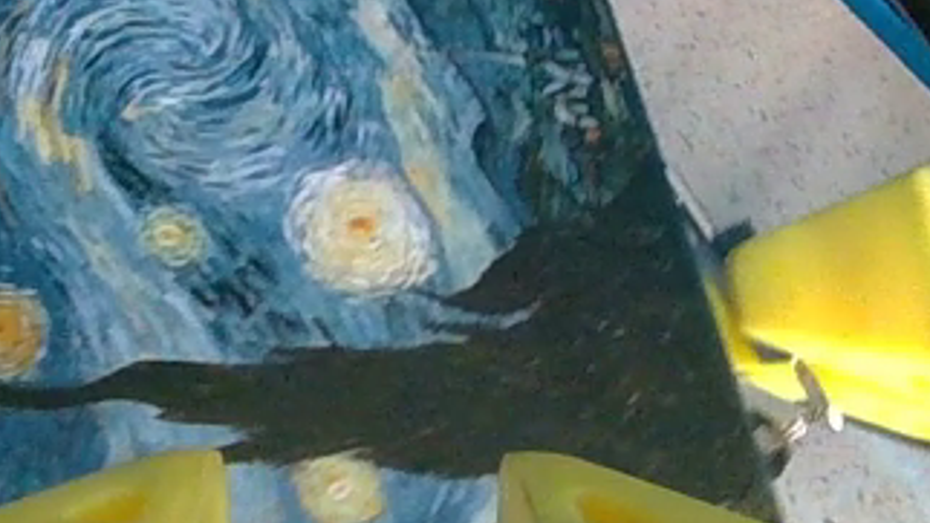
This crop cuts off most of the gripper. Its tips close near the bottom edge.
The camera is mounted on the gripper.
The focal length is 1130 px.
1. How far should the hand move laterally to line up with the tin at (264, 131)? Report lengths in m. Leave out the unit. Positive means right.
-0.016
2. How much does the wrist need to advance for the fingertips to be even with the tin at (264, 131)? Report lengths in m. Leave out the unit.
0.089
